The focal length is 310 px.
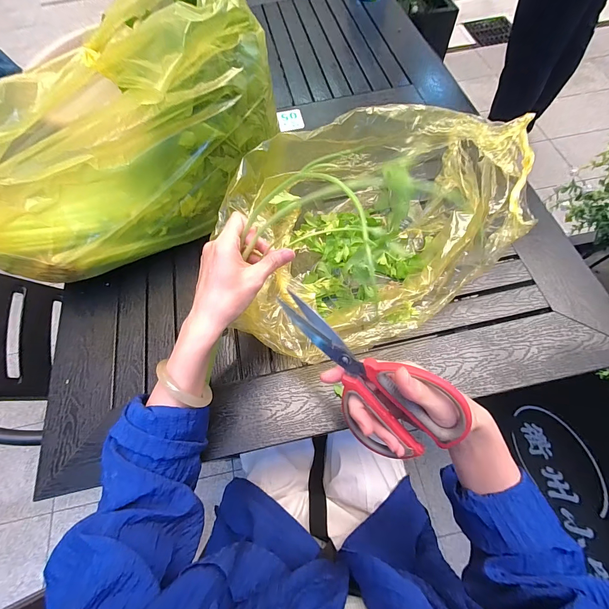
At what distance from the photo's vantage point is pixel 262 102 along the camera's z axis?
38.7 cm

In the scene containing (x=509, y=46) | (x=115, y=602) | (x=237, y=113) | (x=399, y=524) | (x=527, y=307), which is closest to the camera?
(x=115, y=602)

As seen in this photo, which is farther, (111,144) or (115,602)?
(111,144)

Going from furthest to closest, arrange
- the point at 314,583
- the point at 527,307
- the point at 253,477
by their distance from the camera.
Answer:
the point at 253,477 → the point at 527,307 → the point at 314,583

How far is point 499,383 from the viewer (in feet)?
1.307

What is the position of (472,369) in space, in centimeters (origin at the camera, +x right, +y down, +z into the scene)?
(22.2, 8.6, 40.8)

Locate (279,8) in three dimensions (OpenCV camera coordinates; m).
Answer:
(-0.068, -0.798, 0.832)

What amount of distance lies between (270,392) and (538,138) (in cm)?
195.2

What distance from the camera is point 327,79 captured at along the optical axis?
2.281 feet

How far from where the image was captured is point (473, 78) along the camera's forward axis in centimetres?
180.0

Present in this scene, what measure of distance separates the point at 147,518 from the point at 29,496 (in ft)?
3.664

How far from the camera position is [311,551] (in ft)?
1.413

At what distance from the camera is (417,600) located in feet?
0.712

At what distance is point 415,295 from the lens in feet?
1.311

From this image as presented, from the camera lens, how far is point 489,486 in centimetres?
29.6

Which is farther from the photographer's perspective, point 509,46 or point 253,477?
point 509,46

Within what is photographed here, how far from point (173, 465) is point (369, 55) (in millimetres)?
902

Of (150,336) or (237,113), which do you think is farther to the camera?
(150,336)

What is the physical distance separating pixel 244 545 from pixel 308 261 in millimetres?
360

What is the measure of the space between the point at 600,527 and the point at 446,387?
0.741 metres

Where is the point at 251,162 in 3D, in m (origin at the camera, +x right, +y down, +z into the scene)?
(-0.068, -0.182, 0.396)

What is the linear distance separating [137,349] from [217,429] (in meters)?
0.167

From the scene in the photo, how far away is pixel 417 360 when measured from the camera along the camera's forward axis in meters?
0.416
